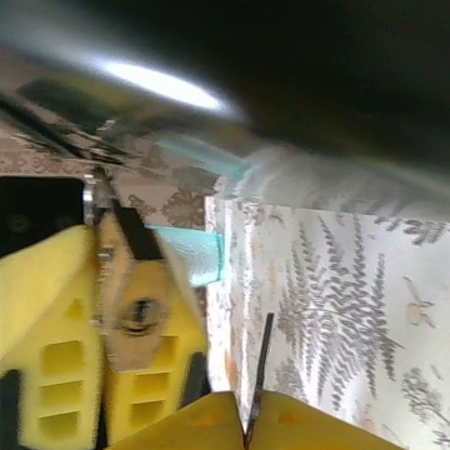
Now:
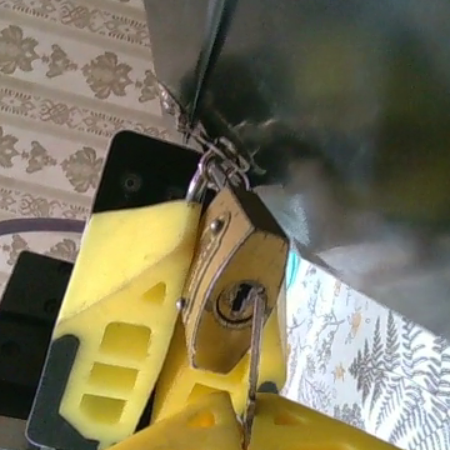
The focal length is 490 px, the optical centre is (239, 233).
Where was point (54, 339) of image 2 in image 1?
moved
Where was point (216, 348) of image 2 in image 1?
moved
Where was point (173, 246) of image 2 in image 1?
moved
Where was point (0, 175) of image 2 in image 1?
out of view
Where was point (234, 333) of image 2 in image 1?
moved
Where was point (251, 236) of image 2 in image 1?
moved
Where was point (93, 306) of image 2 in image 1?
moved
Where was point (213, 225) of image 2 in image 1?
moved
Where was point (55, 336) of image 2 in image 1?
moved
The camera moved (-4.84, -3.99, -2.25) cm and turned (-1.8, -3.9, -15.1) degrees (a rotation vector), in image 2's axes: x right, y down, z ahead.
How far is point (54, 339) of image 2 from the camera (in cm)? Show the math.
Same point in image 1: it moved, so can't triangulate
Estimated depth ~ 10.5 cm
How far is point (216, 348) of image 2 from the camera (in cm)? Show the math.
Same point in image 1: it moved, so can't triangulate
Estimated depth ~ 9.4 cm
